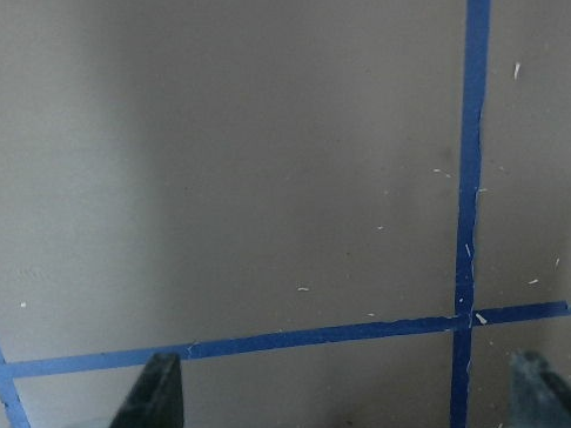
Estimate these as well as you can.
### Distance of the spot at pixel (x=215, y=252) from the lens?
About 260 mm.

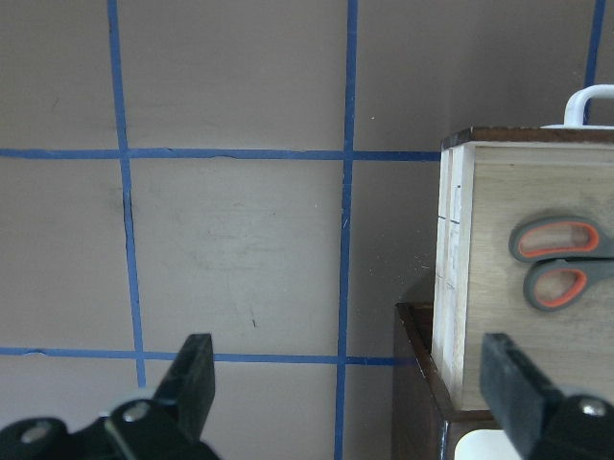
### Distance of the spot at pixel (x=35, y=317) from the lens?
About 521 mm.

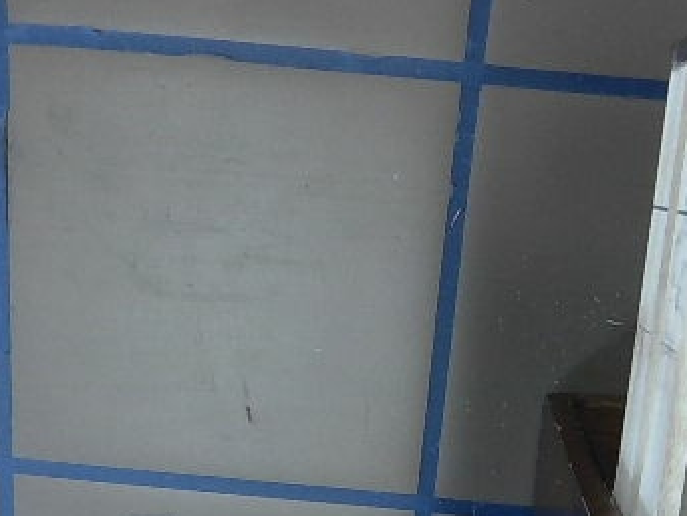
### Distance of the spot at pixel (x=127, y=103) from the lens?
About 488 mm.

